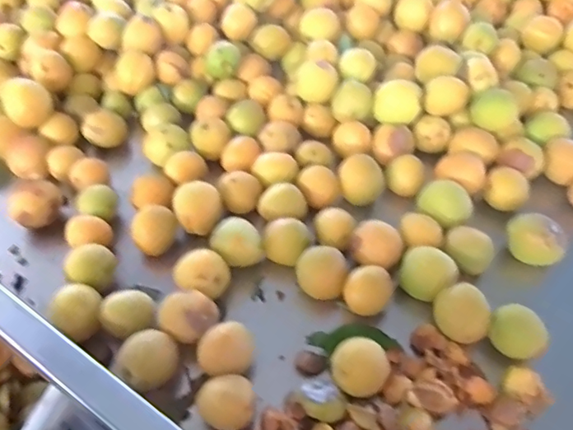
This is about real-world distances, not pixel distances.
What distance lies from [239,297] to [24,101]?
1.018ft

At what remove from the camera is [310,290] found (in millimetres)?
436

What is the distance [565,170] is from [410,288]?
0.217m

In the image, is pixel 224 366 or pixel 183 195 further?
pixel 183 195

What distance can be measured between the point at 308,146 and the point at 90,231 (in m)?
0.227

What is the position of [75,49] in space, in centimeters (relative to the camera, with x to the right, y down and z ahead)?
(-24.9, -19.6, 59.8)

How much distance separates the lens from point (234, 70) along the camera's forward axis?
0.604m

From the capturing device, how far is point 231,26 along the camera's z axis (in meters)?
0.644

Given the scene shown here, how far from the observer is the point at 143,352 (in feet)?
1.214

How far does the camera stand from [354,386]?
376 millimetres

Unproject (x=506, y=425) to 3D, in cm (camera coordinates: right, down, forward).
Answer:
(15.5, 14.8, 37.3)

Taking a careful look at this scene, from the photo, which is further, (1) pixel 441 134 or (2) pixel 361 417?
(1) pixel 441 134

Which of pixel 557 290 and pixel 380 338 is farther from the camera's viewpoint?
pixel 557 290

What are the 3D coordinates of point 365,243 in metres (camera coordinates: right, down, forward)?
(0.068, 0.024, 0.446)

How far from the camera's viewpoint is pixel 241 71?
2.007ft

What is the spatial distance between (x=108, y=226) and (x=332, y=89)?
0.900 ft

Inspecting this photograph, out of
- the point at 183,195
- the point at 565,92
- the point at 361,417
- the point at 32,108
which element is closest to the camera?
the point at 361,417

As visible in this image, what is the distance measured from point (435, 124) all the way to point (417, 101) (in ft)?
0.102

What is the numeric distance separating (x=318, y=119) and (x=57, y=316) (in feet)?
1.080

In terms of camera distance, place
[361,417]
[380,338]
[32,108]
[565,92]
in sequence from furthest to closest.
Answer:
1. [565,92]
2. [32,108]
3. [380,338]
4. [361,417]

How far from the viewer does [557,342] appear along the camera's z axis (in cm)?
62.4

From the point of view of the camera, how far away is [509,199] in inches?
19.82

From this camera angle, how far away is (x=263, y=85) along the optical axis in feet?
1.965
